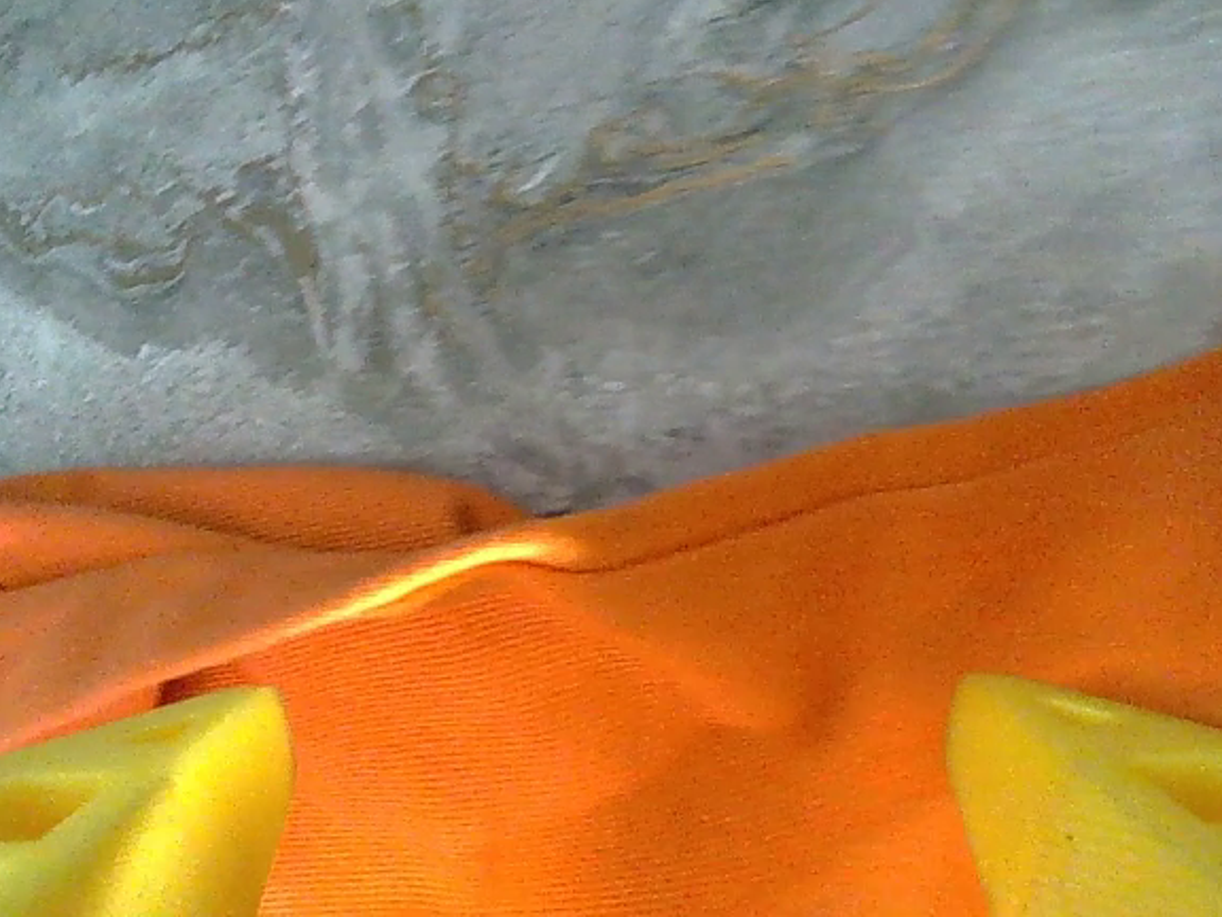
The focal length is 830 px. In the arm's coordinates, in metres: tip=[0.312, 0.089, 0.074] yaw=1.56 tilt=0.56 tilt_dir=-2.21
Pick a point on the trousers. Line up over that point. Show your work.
Trousers: pixel (777, 623)
Going straight down, the gripper lands at: (726, 614)
Error right in the image ≈ 0.007 m
Error up in the image ≈ -0.002 m
Image right, in the arm's axes = (cos(yaw), sin(yaw)) = (cos(1.56), sin(1.56)) = (0.011, 1.000)
Image up, in the arm's axes = (-sin(yaw), cos(yaw)) = (-1.000, 0.011)
Move = error right · image right + error up · image up = 0.007 · (0.011, 1.000) + (-0.002) · (-1.000, 0.011) = (0.002, 0.007) m
Goal = tip + move = (0.312, 0.089) + (0.002, 0.007) = (0.314, 0.096) m
Length of the move = √(0.002² + 0.007²) = 0.007 m
Lined up before moving (within 0.02 m)? 0.007 < 0.02, so yes
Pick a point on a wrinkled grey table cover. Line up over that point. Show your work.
Wrinkled grey table cover: pixel (565, 153)
Going straight down, the gripper lands at: (726, 614)
Error right in the image ≈ -0.038 m
Error up in the image ≈ 0.074 m
Image right, in the arm's axes = (cos(yaw), sin(yaw)) = (cos(1.56), sin(1.56)) = (0.011, 1.000)
Image up, in the arm's axes = (-sin(yaw), cos(yaw)) = (-1.000, 0.011)
Move = error right · image right + error up · image up = -0.038 · (0.011, 1.000) + 0.074 · (-1.000, 0.011) = (-0.074, -0.037) m
Goal = tip + move = (0.312, 0.089) + (-0.074, -0.037) = (0.238, 0.052) m
Length of the move = √((-0.074)² + (-0.037)²) = 0.083 m
Lined up before moving (within 0.02 m)? 0.083 ≥ 0.02, so no
